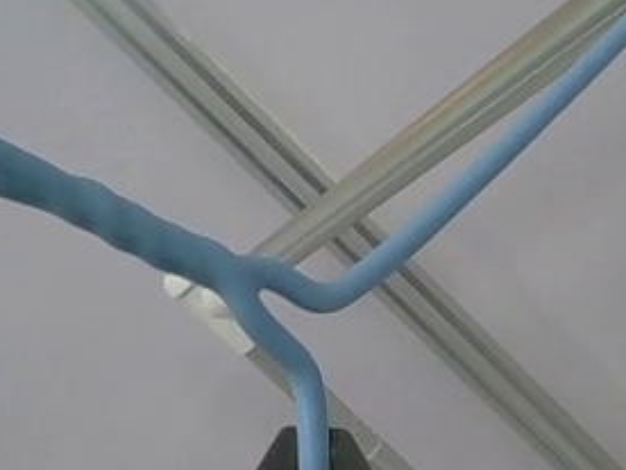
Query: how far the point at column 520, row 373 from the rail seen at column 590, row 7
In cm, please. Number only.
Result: 49.5
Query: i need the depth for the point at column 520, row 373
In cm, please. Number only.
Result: 75.6
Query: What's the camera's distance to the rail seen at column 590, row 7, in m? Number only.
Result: 0.308
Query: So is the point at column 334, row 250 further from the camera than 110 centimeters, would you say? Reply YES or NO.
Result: NO
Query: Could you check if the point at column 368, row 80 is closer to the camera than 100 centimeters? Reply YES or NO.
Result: YES
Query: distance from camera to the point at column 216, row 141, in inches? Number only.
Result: 28.2
